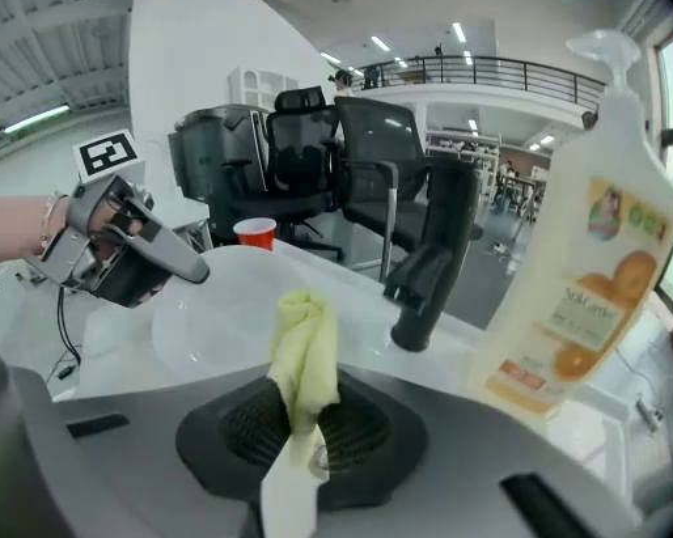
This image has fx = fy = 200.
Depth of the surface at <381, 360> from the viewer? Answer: It's roughly 20.8 cm from the lens.
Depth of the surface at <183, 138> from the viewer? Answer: It's roughly 99.7 cm from the lens.
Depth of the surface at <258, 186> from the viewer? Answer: It's roughly 120.2 cm from the lens.
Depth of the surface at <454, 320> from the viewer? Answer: It's roughly 24.0 cm from the lens.
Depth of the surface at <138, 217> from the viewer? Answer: It's roughly 12.0 cm from the lens.
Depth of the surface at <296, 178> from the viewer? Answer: It's roughly 121.6 cm from the lens.
